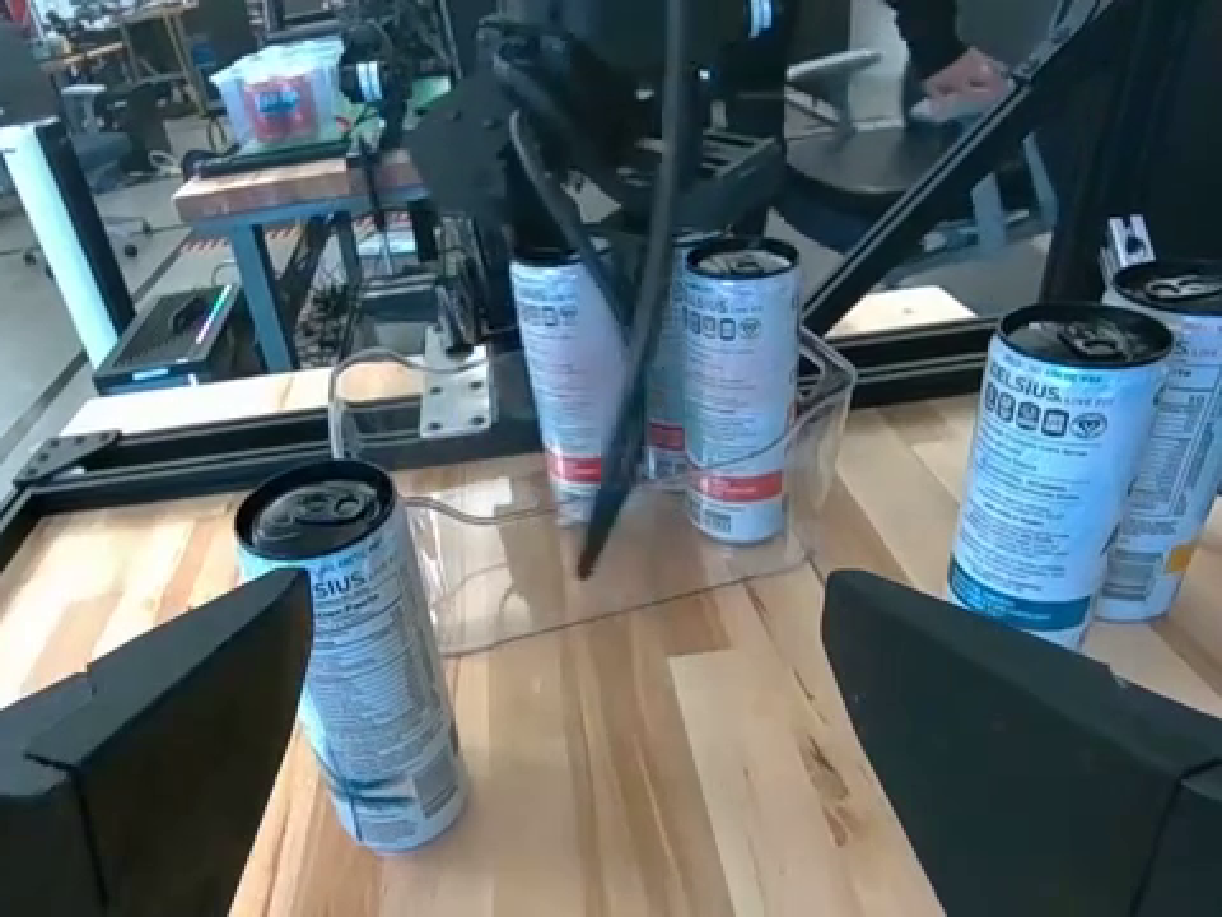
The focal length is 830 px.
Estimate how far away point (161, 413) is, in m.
0.696
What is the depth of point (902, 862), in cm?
30.2
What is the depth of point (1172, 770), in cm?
5.9
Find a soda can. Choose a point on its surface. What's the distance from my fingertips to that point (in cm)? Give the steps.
Where the fingertips would meet: pixel (580, 609), depth: about 11.0 cm
Soda can: pixel (1220, 306), depth: about 30.7 cm
Ahead = object depth - fingertip depth = 30.7 - 11.0 = 19.7 cm
Right of the fingertips: about 25.9 cm
Down from the fingertips: about -7.8 cm
Total distance = sqrt(ahead^2 + right^2 + down^2) = sqrt(19.7^2 + 25.9^2 + (-7.8)^2) = 33.5 cm
